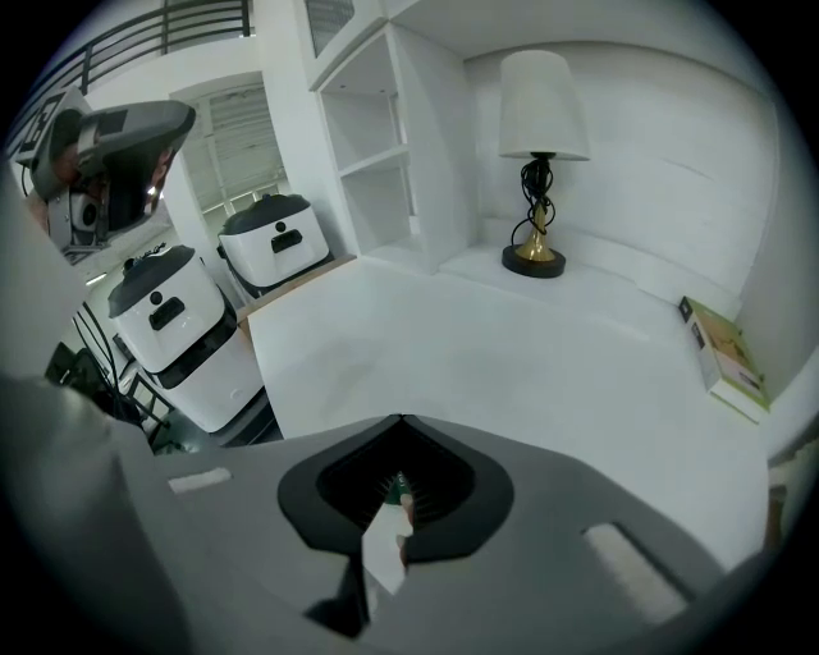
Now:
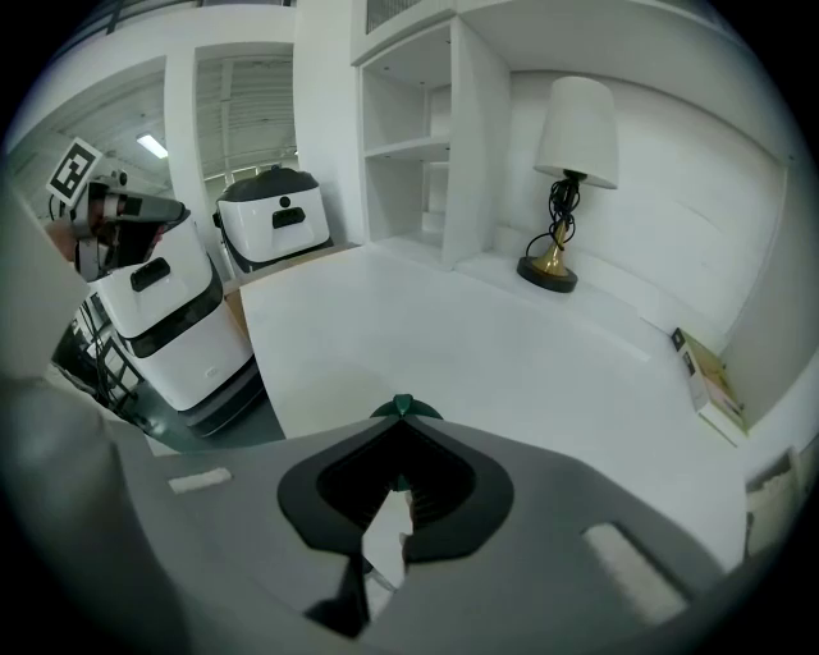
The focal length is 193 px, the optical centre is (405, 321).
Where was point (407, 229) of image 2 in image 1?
[395, 237]
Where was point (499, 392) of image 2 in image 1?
[471, 391]
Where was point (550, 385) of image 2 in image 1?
[528, 380]
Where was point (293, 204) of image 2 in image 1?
[289, 227]
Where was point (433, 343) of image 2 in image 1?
[411, 349]
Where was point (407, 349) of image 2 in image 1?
[388, 358]
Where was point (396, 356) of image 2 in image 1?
[377, 365]
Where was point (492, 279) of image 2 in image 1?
[475, 275]
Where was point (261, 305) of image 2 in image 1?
[267, 331]
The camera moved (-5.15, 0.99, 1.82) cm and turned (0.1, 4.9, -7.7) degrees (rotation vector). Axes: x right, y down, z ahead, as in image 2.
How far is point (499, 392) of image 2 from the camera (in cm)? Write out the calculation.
Match in image 1: (471, 391)
Lens distortion: too large to triangulate
Depth ≈ 17.5 cm
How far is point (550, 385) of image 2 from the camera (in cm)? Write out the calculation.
Match in image 1: (528, 380)
Lens distortion: too large to triangulate
Depth ≈ 17.5 cm
